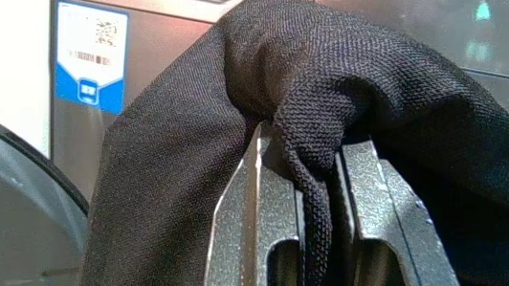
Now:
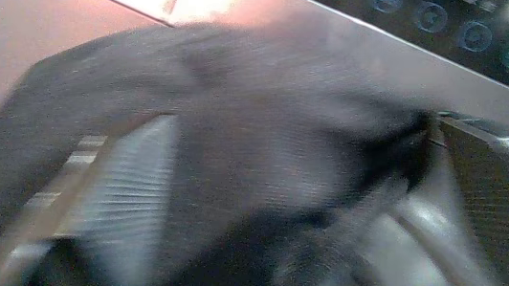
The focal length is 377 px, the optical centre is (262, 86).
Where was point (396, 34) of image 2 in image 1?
out of view
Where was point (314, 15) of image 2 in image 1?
[445, 0]
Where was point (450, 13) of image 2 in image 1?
out of view
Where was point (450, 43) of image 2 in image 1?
out of view
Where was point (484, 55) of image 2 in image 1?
out of view
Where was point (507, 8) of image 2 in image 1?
out of view
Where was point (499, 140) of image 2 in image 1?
on the gripper
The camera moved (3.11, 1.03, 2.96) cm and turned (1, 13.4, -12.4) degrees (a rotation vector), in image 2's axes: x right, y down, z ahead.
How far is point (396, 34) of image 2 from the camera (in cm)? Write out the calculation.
In image 1: out of view, so can't triangulate
Depth by eye ≈ 19.1 cm
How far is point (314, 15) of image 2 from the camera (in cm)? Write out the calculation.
In image 1: (445, 0)
Lens distortion: small
Without the rotation = (445, 0) rotated by (-1, -13.4, 12.4) degrees = (358, 42)
Parallax in x = 358 - 314 = 44 px
Pixels from centre = 358 - 262 = 96 px
Depth = (focal length · move right - pixels from centre · move ahead) / parallax = (377 · 3.11 - 96 · 2.96) / 44 = (1172.47 - 284.16) / 44 = 888.31 / 44 = 20.2 cm
